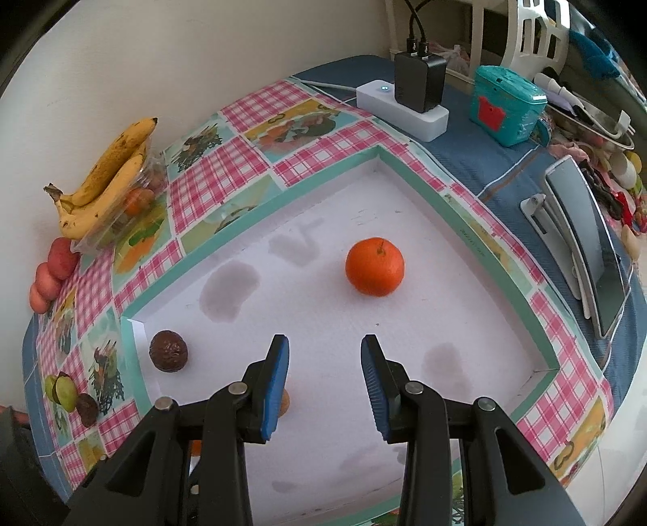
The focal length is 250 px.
the power strip at [403, 111] vs pixel [532, 266] closest - pixel [532, 266]
the tray at [465, 227]/pixel [267, 262] closer to camera - the tray at [465, 227]
range to the avocado at [168, 351] - 6.3 inches
distance camera to pixel [170, 175] - 11.8 inches
foreground pick, pixel [440, 200] vs pixel [252, 276] - pixel [440, 200]
depth at pixel [382, 368] - 3.4 inches
pixel [403, 238] z-depth - 7.3 inches
direct distance pixel [403, 238]–the power strip at [403, 111] - 6.1 inches
